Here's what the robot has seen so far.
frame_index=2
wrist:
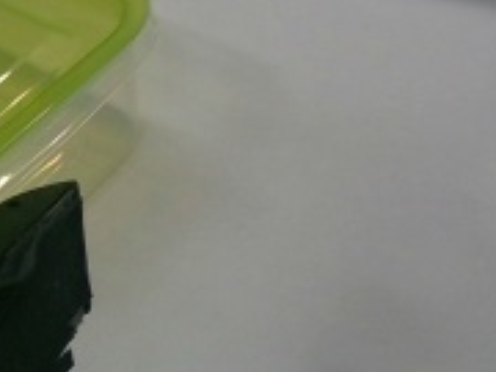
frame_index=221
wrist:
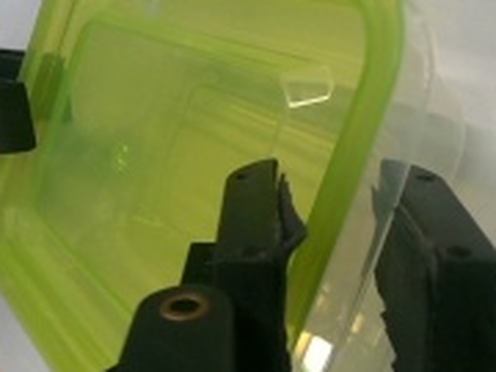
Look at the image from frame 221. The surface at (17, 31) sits thirty-nine centimetres from the camera.
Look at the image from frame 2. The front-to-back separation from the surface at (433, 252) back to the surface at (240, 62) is five centimetres.
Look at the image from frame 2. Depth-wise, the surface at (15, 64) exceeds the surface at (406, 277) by seven centimetres.
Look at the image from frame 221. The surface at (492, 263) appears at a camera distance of seven centimetres.
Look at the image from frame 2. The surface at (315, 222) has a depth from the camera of eighteen centimetres.
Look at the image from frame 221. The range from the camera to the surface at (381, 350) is fourteen centimetres.
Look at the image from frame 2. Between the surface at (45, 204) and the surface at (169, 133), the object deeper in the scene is the surface at (169, 133).
